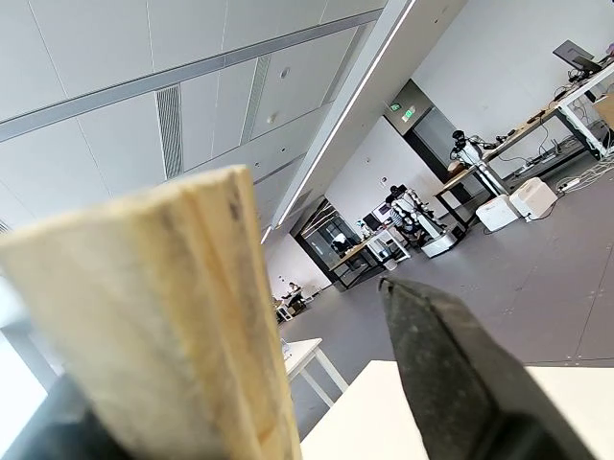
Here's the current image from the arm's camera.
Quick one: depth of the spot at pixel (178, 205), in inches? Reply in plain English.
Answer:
It's 2.0 inches away.
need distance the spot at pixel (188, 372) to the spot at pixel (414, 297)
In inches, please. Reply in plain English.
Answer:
Roughly 2.1 inches in a straight line.
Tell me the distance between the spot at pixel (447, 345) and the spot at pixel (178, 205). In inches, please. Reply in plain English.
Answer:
roughly 2.4 inches
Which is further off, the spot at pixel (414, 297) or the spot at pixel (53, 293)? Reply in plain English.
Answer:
The spot at pixel (414, 297), I'd say.
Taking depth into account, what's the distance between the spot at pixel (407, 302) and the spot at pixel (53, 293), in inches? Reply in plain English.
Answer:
Estimated: 2.9 inches.
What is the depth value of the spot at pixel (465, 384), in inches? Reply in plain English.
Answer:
It's 2.3 inches away.
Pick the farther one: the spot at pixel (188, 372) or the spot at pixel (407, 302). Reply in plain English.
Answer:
Looks like the spot at pixel (407, 302).
